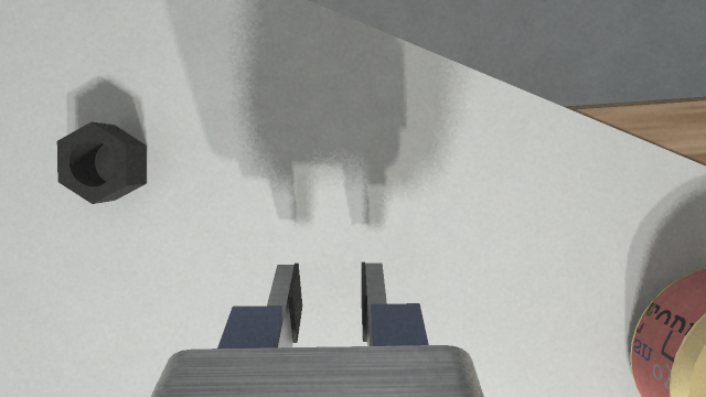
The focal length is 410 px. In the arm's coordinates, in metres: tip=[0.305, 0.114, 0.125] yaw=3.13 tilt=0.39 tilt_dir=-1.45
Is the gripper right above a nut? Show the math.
Nut: pixel (83, 162)
Where the gripper would land: (337, 266)
Error right in the image: about -0.119 m
Error up in the image: about 0.053 m
Image right, in the arm's axes = (cos(yaw), sin(yaw)) = (cos(3.13), sin(3.13)) = (-1.000, 0.012)
Image up, in the arm's axes = (-sin(yaw), cos(yaw)) = (-0.012, -1.000)
Move = error right * image right + error up * image up = -0.119 * (-1.000, 0.012) + 0.053 * (-0.012, -1.000) = (0.118, -0.054) m
New position = tip + move = (0.305, 0.114) + (0.118, -0.054) = (0.423, 0.060) m
Distance to move = sqrt(0.118^2 + (-0.054)^2) = 0.130 m
Lined up (within 0.02 m)? 0.130 >= 0.02, so no
